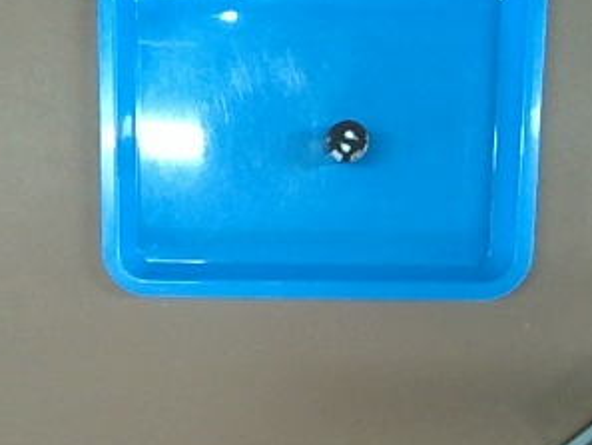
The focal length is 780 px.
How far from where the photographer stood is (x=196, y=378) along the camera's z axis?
2.074 feet

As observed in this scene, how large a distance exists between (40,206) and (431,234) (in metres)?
0.32

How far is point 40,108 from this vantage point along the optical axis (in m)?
0.62

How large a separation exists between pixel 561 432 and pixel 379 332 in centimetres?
17.4

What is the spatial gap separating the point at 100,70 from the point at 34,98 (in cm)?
6.5

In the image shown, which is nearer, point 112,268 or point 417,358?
point 112,268

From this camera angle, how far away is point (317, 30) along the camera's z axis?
2.041 ft

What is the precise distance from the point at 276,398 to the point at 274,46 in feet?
0.93

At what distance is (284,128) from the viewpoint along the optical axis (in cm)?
62.5

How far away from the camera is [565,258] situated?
640 millimetres

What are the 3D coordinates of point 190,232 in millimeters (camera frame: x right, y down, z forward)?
(-86, 9, 626)

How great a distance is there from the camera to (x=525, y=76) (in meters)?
0.61

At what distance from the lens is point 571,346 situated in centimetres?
64.4

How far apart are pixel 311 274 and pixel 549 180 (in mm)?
202

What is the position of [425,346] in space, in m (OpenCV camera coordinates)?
(0.105, 0.102, 0.639)

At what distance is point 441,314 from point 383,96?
18.0 centimetres

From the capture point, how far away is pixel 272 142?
62.5 centimetres

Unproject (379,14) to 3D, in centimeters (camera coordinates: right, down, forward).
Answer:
(6.3, -15.9, 62.4)

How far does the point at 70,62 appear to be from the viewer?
61.6 cm
